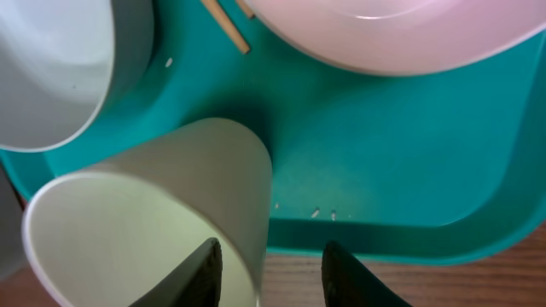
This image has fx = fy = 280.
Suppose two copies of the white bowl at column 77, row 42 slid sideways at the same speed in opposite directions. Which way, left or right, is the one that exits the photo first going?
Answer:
left
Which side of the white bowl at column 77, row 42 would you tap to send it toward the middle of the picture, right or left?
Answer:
left
